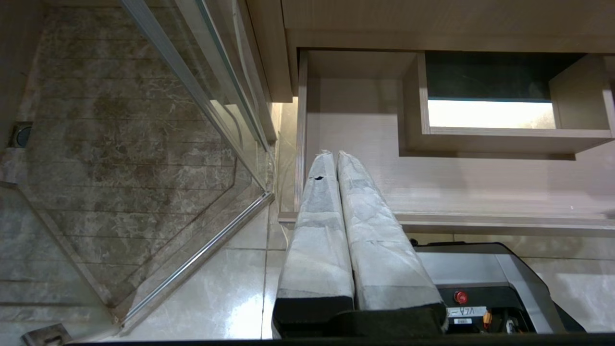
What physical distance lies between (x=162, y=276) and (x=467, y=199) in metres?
0.84

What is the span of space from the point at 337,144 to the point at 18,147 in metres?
1.04

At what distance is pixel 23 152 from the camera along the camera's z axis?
1.01 metres

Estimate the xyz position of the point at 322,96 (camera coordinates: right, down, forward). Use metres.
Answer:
(0.041, -0.205, 0.778)

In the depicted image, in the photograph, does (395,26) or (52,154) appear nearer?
(395,26)

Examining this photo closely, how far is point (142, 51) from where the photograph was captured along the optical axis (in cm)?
106.0

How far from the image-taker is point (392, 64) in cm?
71.2

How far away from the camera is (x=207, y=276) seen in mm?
912

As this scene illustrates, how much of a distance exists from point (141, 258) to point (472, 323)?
2.916 feet

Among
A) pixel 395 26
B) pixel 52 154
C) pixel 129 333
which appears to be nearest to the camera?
pixel 395 26

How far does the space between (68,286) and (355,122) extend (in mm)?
917

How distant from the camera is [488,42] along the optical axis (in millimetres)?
592

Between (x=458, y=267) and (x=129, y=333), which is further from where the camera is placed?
(x=129, y=333)

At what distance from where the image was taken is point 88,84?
1.06m

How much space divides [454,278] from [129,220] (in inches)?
35.82

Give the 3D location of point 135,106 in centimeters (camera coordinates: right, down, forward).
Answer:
(-57.0, -24.0, 103.9)

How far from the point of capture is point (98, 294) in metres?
0.88

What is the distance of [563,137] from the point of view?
0.64 m

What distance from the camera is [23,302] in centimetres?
88.7

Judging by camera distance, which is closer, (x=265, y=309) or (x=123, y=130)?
(x=265, y=309)

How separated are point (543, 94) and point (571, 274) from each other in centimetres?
53.8

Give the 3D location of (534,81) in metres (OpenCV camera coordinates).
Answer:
(0.599, -0.253, 0.807)

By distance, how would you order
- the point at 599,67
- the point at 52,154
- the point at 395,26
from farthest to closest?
the point at 52,154 → the point at 599,67 → the point at 395,26
